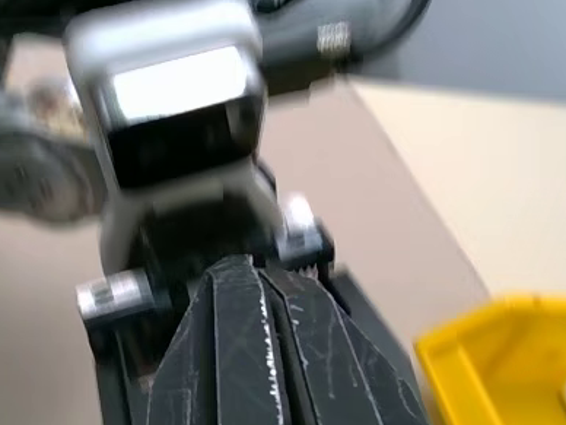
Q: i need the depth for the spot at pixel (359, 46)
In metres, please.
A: 0.155
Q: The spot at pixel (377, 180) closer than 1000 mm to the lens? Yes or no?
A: yes
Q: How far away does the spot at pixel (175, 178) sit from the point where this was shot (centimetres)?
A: 14.6
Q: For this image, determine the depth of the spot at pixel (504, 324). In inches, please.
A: 13.6
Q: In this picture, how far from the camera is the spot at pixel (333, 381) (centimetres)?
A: 6.5
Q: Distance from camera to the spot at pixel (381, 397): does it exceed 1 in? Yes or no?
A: yes
